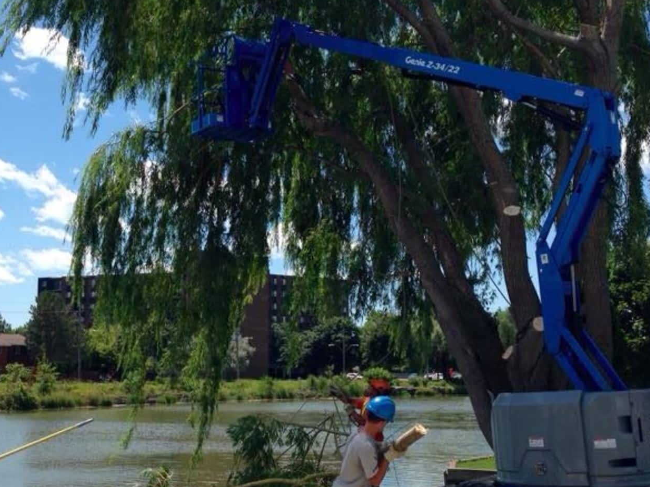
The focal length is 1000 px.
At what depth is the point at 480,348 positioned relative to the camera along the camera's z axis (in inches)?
481

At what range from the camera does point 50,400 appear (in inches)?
1959

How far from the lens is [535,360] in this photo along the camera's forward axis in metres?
11.4

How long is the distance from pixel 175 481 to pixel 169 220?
6.49 meters

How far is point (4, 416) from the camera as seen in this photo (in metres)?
44.2

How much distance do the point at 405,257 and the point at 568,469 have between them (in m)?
5.47

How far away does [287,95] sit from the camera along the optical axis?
12.5m

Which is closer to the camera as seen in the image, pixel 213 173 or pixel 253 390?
pixel 213 173

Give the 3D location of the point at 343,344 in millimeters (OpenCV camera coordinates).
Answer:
(350, 1915, 19139)

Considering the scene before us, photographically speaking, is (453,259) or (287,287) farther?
(287,287)

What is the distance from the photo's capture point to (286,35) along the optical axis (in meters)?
11.3

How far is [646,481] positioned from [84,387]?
47.9 meters

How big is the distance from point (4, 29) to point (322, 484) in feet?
21.6

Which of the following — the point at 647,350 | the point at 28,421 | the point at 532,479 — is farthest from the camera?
the point at 28,421

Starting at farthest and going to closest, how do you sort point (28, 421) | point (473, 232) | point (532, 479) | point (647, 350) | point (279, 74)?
point (28, 421) → point (647, 350) → point (473, 232) → point (279, 74) → point (532, 479)

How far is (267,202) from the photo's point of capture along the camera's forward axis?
13.5 metres

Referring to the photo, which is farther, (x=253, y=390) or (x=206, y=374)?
(x=253, y=390)

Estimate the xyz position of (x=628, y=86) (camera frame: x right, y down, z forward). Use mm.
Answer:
(4047, -2102, 13771)

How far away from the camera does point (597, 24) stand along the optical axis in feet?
42.5

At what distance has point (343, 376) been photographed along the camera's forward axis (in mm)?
16266

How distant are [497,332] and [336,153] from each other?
121 inches

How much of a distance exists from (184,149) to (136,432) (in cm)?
2098

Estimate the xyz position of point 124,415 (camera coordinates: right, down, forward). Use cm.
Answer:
(-866, 744, 4269)
